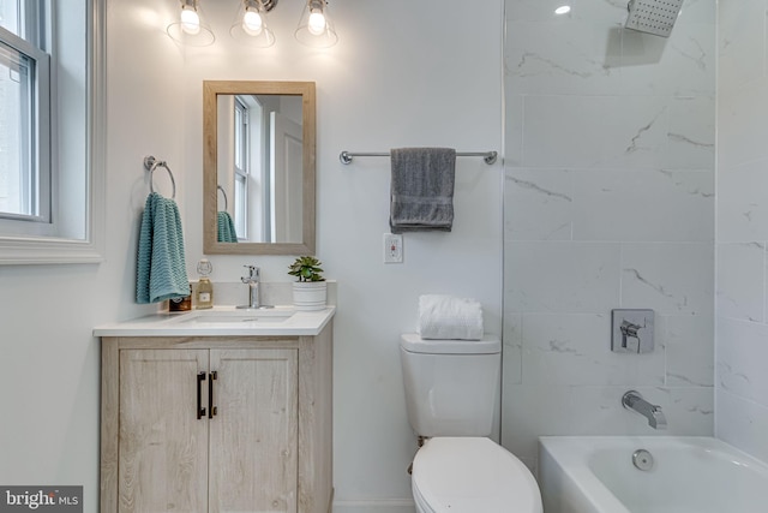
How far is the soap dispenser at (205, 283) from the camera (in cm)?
151.8
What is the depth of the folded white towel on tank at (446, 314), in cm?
136.7
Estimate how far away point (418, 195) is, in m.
1.468
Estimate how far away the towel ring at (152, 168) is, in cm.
133.6
